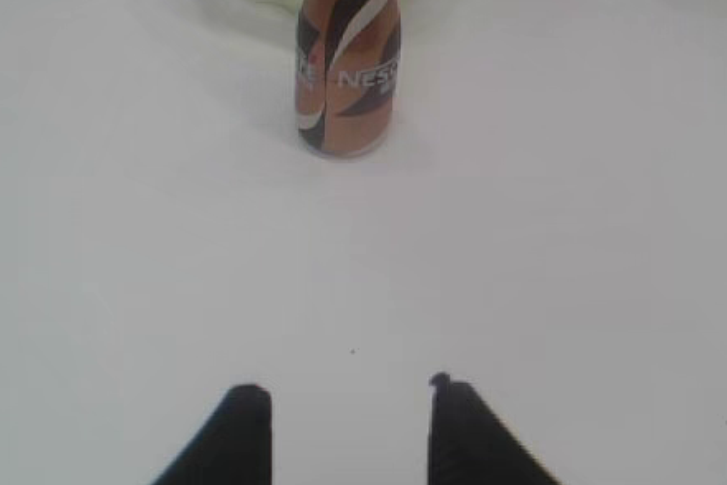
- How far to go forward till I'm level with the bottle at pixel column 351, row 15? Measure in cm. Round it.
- Approximately 31 centimeters.
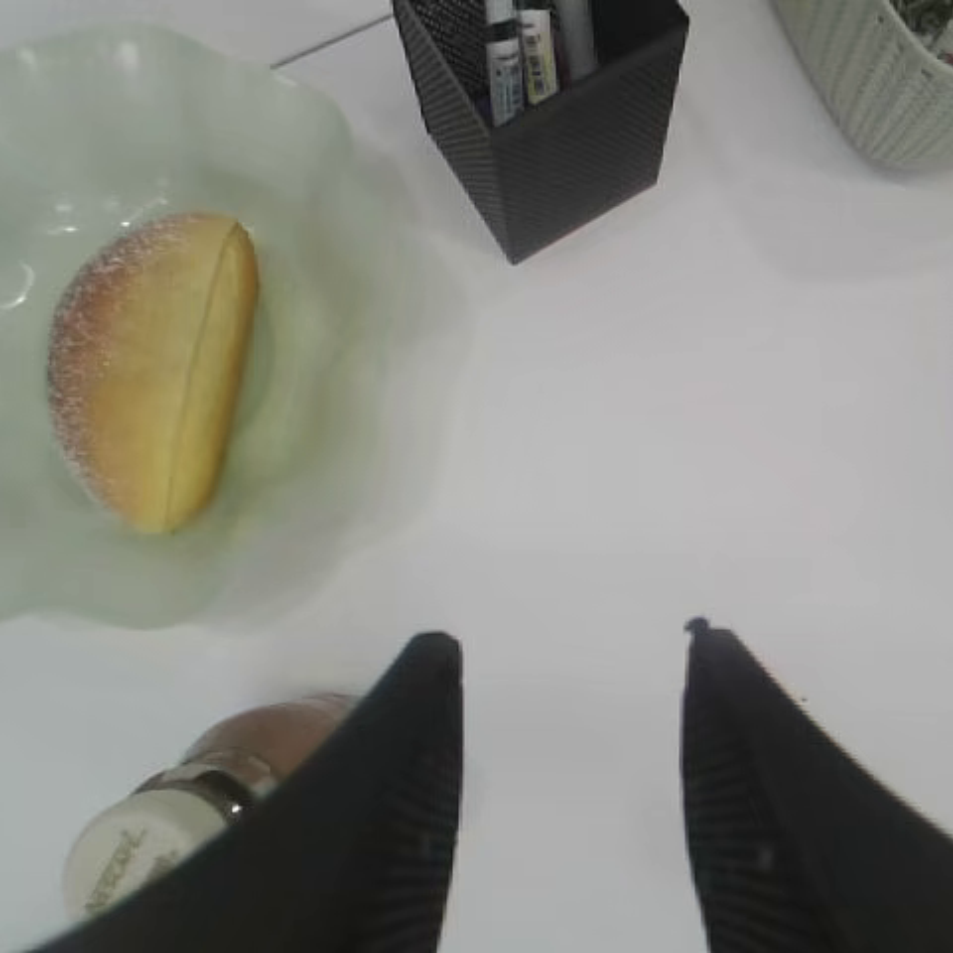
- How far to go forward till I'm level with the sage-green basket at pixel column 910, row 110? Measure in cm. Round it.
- Approximately 25 centimeters.
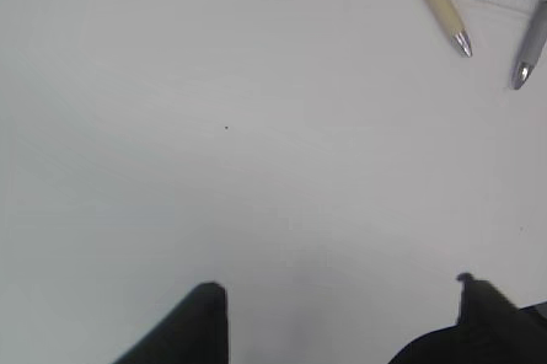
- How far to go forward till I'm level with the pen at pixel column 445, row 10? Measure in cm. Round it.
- Approximately 26 centimeters.
